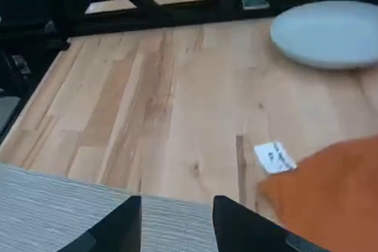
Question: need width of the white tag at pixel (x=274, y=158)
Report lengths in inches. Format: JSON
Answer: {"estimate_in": 1.4}

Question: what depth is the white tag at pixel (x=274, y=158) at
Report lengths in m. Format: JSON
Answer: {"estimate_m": 0.343}

